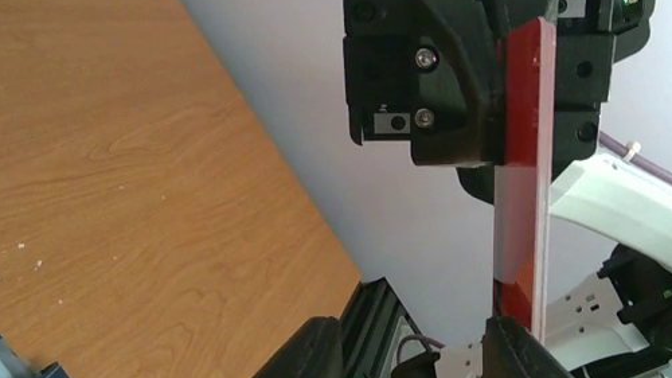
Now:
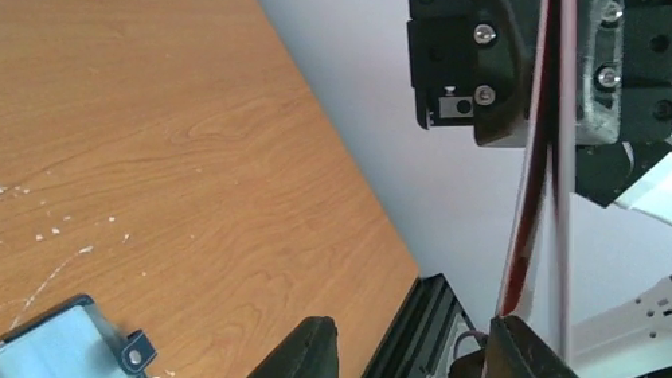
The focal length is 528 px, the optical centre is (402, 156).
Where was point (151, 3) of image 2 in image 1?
[64, 11]
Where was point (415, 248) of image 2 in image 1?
[356, 253]
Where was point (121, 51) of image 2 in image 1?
[30, 64]
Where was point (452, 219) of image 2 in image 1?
[392, 223]
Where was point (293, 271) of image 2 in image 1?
[227, 286]
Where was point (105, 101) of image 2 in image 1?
[12, 119]
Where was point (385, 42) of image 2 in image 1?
[318, 47]
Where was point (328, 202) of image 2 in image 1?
[264, 212]
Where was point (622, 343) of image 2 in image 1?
[554, 341]
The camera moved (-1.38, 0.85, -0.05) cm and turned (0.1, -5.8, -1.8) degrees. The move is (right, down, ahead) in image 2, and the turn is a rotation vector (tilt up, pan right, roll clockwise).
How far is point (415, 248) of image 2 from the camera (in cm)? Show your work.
In image 1: (356, 253)
Lens distortion: small
Without the rotation = (356, 253) rotated by (-0.1, 5.8, 1.8) degrees = (407, 253)
Shift in x = 407 - 415 = -8 px, too small to triangulate
Estimated depth ~ 88.1 cm
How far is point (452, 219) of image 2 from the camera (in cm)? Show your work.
In image 1: (392, 223)
Lens distortion: small
Without the rotation = (392, 223) rotated by (-0.1, 5.8, 1.8) degrees = (443, 225)
Shift in x = 443 - 452 = -9 px, too small to triangulate
Estimated depth ~ 85.4 cm
